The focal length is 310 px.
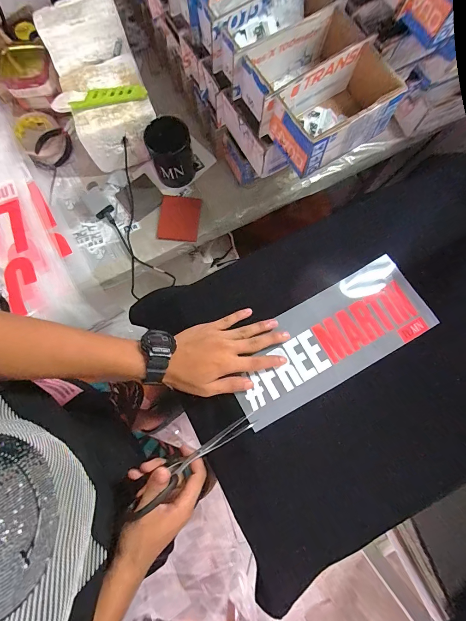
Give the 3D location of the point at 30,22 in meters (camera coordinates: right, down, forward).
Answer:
(-0.416, -0.591, 0.633)

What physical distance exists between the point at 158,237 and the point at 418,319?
0.47m

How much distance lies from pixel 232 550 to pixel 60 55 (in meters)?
1.49

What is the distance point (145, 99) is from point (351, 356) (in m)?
0.55

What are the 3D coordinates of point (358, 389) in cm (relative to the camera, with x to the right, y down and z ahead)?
(21.4, 13.4, 52.6)

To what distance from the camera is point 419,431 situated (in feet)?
1.48

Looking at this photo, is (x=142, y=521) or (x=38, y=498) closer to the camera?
(x=38, y=498)

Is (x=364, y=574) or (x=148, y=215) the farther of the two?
(x=364, y=574)

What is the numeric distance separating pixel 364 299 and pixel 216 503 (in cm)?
104.3

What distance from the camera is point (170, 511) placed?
35.8cm

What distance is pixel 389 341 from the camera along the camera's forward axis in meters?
0.44

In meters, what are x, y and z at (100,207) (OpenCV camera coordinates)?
(-0.266, -0.207, 0.620)

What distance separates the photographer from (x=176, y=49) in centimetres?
59.6

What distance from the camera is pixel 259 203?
62.9 centimetres

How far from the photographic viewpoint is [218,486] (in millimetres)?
1179

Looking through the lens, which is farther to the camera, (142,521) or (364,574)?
(364,574)

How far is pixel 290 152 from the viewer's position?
442 mm

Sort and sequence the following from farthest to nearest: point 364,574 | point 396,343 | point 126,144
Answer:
point 364,574 > point 126,144 > point 396,343

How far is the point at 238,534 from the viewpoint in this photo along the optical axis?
1.14 meters

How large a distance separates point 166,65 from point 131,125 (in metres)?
0.23

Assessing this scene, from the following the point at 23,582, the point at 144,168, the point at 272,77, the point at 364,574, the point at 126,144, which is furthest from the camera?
the point at 364,574

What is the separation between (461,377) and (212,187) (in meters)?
0.56

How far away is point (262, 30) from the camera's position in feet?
1.50
